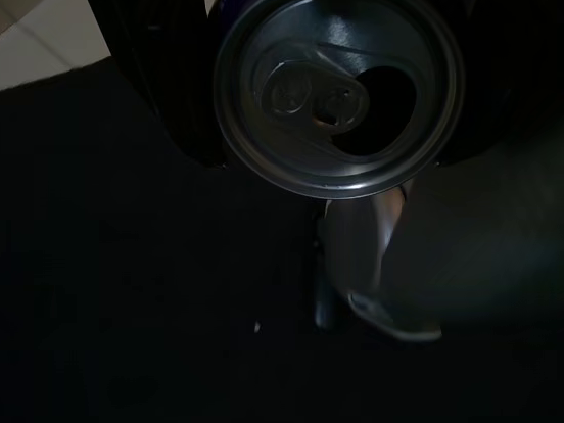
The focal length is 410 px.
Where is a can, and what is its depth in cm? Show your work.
Position in the image: (339, 76)
Edges: (214, 78), (464, 78)
Size in pixels = 464 − 214 = 250 px
Real size ≈ 4.8 cm
Depth = focal length × real size / size in pixels = 410 × 4.8 / 250 = 7.9 cm
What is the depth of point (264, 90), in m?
0.08
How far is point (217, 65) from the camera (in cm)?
7.6
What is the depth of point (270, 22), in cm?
7.3
